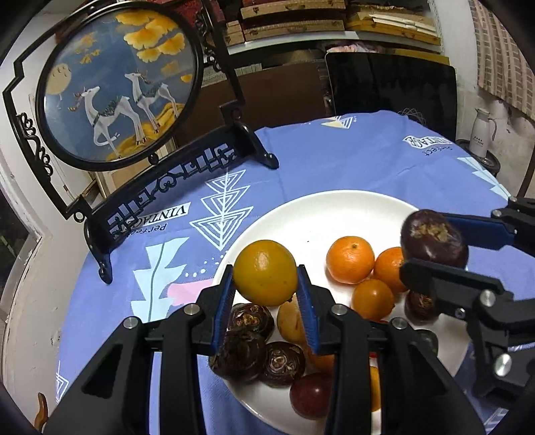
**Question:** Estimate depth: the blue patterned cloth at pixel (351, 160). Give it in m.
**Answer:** Approximately 0.336 m.

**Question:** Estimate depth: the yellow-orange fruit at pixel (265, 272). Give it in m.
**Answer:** Approximately 0.097 m.

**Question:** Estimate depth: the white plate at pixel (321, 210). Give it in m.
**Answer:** Approximately 0.241 m.

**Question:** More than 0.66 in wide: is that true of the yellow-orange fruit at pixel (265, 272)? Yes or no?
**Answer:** yes

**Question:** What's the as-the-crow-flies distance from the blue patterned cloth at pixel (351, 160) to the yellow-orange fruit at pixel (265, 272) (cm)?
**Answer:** It comes to 31.4 cm.

